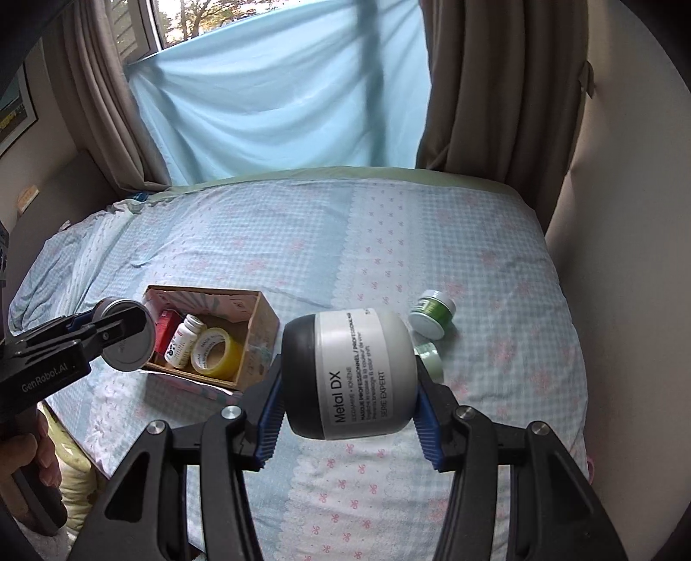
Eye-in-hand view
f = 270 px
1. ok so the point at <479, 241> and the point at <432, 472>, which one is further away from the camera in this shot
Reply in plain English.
I'd go with the point at <479, 241>.
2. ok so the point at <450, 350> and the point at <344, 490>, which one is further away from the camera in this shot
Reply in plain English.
I'd go with the point at <450, 350>.
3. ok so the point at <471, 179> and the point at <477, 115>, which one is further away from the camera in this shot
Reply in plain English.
I'd go with the point at <471, 179>.
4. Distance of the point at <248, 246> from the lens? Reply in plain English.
Looks like 63.1 cm.
